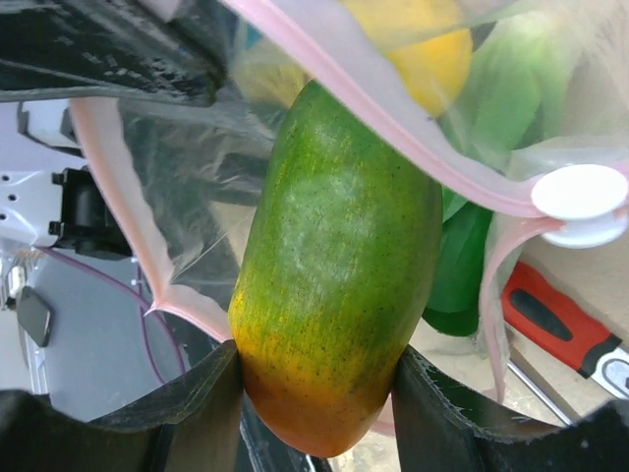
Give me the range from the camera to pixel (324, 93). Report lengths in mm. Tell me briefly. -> 107 millimeters.
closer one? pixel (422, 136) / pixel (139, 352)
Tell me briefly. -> Looks like pixel (422, 136).
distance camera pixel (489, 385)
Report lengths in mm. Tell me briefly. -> Roughly 275 millimeters.
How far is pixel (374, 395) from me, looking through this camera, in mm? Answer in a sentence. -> Its depth is about 122 millimeters.
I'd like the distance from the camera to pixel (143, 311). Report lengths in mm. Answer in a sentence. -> The camera is 574 millimeters from pixel (143, 311).
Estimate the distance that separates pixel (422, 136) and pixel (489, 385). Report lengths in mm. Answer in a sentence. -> My estimate is 245 millimeters.
